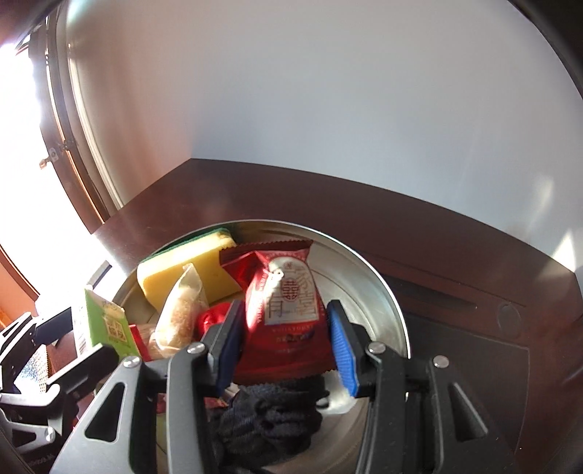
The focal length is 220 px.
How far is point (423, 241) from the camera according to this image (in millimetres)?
287

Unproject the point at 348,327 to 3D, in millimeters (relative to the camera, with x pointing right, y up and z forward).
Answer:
(26, -32, 85)

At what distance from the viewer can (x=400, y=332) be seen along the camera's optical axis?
14.0 centimetres

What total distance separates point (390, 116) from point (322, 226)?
22.9cm

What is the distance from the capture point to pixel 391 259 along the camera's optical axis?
0.268m

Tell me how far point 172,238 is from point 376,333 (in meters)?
0.312

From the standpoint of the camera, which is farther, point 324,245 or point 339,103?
point 339,103

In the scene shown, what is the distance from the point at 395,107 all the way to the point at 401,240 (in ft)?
0.735

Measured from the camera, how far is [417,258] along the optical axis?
0.264 metres

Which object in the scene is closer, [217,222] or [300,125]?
[217,222]

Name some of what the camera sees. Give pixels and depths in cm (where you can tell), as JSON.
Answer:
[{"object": "red snack packet", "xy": [284, 303], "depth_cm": 9.6}, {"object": "black mat", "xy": [466, 357]}, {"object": "bright window", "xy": [22, 146]}]

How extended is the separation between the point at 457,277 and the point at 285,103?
1.368 ft

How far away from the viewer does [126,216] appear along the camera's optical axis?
1.292 ft

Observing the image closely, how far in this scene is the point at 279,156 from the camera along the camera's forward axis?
1.512 ft

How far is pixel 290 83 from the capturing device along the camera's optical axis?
1.093 ft

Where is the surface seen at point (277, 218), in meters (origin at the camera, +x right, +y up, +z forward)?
(-0.009, 0.047, 0.341)

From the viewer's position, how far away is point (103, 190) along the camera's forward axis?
1.004m

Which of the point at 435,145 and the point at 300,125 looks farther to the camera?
the point at 300,125
